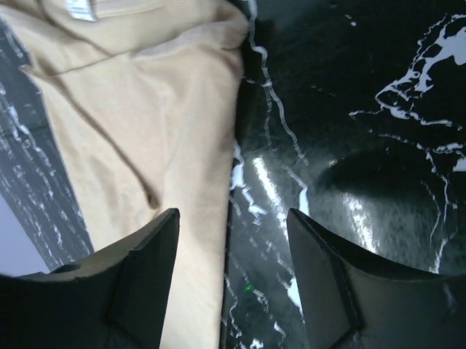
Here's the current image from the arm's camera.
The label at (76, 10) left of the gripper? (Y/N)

Y

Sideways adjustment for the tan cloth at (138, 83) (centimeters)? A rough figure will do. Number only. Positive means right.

-7

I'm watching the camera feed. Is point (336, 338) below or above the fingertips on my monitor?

below

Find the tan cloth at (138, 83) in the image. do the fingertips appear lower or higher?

lower

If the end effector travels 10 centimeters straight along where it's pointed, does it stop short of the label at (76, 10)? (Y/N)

Y

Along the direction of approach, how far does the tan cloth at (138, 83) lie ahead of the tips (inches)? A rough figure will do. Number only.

4

